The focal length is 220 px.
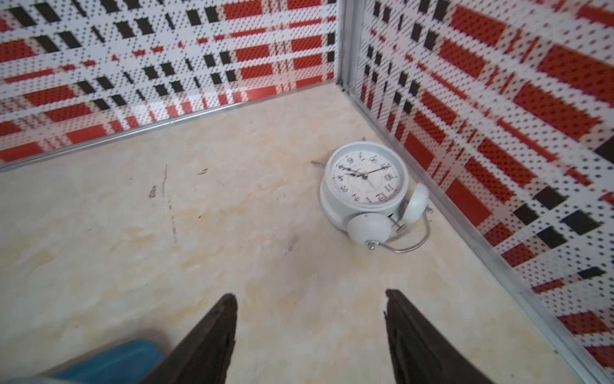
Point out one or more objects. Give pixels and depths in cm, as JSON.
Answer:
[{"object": "white alarm clock", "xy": [366, 180], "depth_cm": 27.9}]

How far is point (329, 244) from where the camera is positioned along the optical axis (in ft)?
0.923

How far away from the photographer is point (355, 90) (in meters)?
0.525

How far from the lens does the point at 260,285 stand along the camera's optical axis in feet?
0.833

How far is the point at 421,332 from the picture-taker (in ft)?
0.229

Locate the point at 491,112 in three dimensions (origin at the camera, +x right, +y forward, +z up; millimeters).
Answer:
(226, 266, 88)

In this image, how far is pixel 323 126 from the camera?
410 mm

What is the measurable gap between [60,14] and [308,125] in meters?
0.403

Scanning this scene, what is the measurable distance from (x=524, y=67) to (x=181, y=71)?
530mm

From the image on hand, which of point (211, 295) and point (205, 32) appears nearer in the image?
point (211, 295)

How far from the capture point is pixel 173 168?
366 mm

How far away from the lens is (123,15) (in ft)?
1.129

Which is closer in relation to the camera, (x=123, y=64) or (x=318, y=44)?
(x=123, y=64)

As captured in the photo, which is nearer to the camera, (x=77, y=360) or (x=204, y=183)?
(x=77, y=360)

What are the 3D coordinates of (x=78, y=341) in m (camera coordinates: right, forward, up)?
(-0.244, 0.227, -0.150)

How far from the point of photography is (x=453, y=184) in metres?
0.348

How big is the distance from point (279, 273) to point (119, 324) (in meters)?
0.180

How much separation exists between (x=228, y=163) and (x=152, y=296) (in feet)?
0.660
